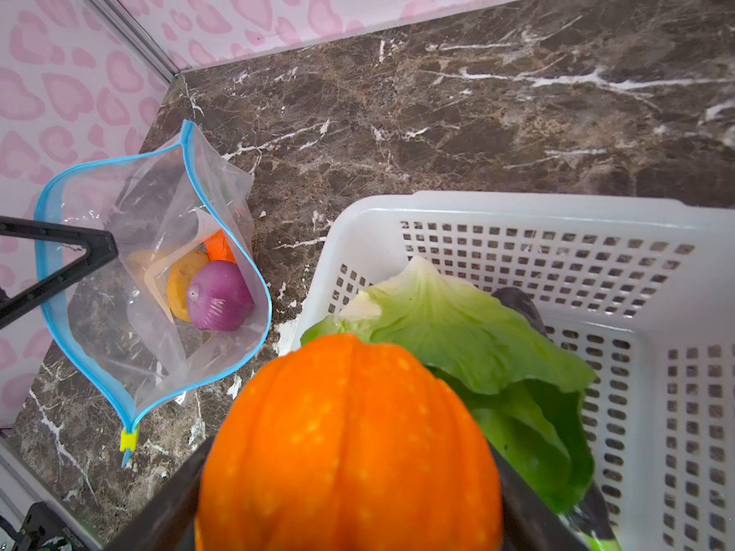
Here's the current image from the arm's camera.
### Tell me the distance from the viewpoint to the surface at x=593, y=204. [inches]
7

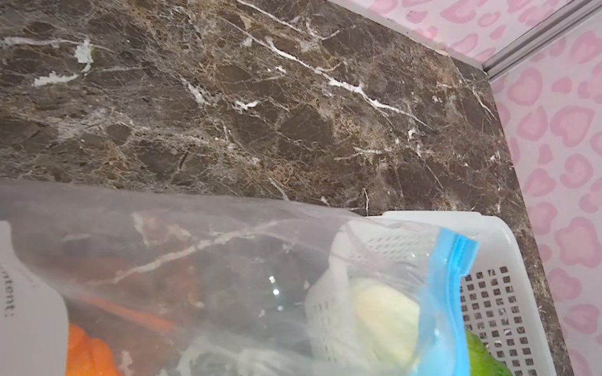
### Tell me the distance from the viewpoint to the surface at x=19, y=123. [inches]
11

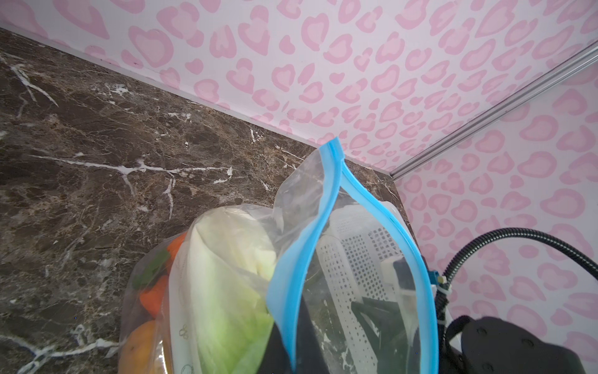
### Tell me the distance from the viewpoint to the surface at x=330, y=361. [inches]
5

